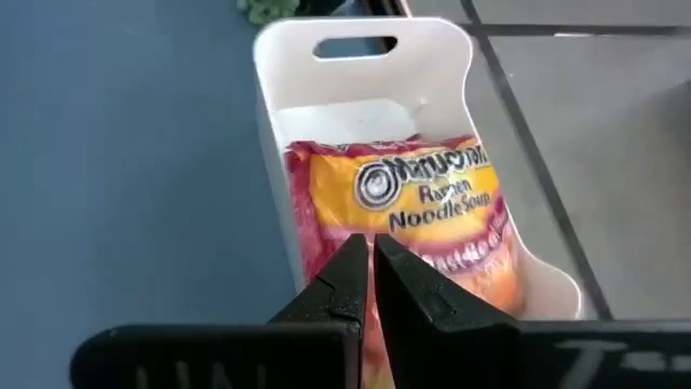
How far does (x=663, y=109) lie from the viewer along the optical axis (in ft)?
5.81

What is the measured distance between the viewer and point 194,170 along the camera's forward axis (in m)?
0.23

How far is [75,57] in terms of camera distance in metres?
0.23

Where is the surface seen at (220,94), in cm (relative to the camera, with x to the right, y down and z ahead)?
(-8.8, -7.0, 24.9)

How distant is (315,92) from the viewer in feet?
0.79

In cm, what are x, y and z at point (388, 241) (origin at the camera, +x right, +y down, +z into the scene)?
(1.2, 1.3, 9.7)

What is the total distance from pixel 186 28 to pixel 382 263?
25.3 cm

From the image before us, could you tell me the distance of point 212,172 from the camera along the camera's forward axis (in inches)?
9.01

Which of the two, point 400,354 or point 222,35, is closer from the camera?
point 400,354

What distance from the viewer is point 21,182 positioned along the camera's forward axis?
195 mm

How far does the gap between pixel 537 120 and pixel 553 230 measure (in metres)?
0.52

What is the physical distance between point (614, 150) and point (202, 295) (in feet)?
6.21

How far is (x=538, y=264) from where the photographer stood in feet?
0.65

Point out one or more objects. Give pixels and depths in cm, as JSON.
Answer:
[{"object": "white bin", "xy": [362, 31], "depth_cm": 20.3}, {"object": "orange-and-red noodle packet", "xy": [420, 211], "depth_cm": 15.3}]

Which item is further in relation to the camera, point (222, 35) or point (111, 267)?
point (222, 35)

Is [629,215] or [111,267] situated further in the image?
[629,215]

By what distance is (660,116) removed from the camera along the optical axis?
1746mm

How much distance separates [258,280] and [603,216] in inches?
63.68
